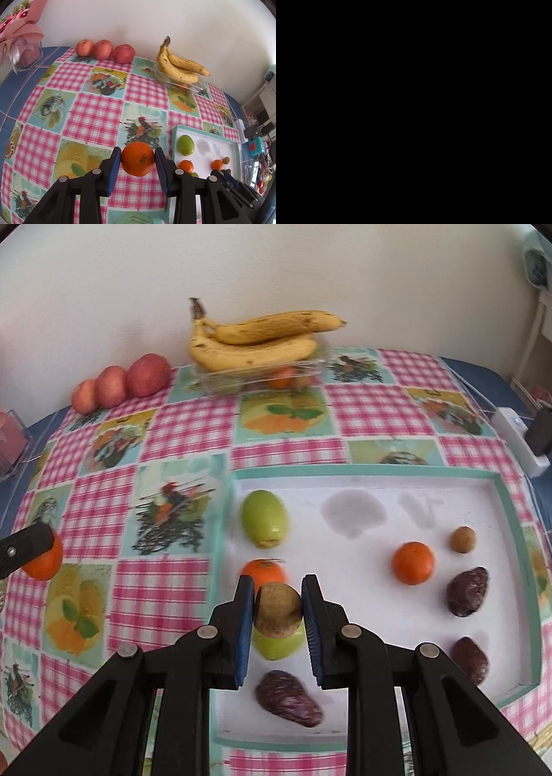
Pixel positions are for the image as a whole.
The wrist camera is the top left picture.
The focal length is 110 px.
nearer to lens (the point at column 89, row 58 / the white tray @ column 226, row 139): the white tray @ column 226, row 139
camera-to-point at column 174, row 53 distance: 41 cm
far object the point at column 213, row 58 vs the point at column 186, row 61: the point at column 213, row 58
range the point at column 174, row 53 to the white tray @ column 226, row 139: 38 cm
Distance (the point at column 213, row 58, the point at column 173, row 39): 20 cm
